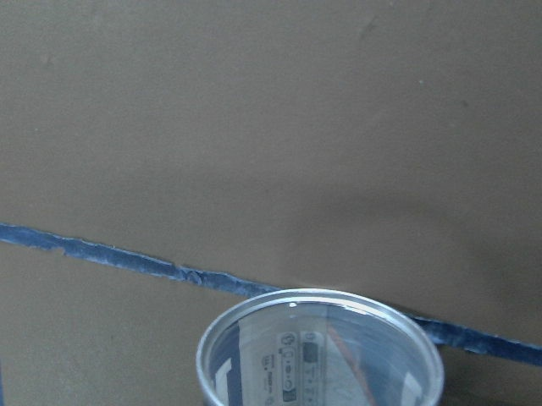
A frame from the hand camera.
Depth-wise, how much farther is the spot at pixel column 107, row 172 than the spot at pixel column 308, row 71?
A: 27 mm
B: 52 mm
A
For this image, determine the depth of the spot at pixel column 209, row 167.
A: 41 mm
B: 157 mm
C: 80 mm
B
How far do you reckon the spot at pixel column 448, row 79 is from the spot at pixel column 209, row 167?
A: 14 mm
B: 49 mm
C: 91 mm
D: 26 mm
C
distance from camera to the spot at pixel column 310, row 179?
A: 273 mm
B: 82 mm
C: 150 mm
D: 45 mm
C
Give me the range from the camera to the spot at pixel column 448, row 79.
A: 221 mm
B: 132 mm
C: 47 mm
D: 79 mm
B
